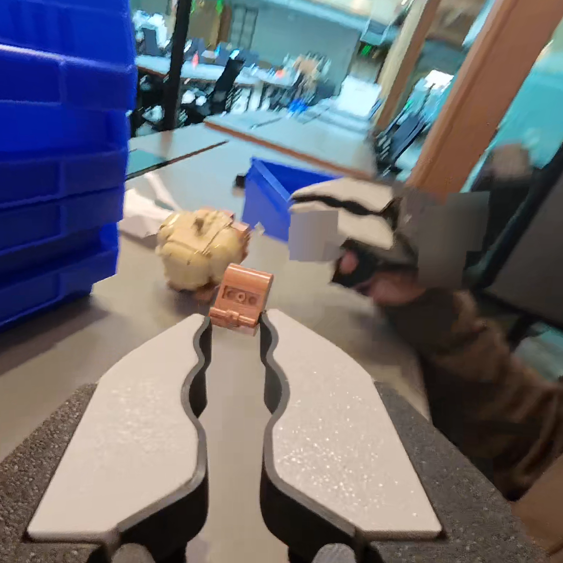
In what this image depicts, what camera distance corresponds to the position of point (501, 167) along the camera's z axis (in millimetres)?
318

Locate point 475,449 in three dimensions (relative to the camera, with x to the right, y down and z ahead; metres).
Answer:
(0.210, 0.190, 0.436)

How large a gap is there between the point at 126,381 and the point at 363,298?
476mm

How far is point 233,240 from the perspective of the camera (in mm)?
369

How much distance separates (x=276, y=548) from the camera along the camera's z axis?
0.195 m

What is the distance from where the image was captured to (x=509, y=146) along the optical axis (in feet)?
1.082

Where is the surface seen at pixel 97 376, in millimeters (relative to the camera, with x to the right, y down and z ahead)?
(-133, 69, 261)

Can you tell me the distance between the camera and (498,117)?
5.058 ft

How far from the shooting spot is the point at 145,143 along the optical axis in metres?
1.224

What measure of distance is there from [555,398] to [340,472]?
18.25 inches

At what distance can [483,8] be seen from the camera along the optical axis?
5786 mm

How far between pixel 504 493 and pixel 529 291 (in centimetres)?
48.7

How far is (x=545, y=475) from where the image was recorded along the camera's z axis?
1.051ft

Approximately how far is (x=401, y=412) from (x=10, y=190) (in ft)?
0.767

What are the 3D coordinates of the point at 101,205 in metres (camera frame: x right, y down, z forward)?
(-0.134, -0.053, 0.289)

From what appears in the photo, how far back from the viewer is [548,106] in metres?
4.444
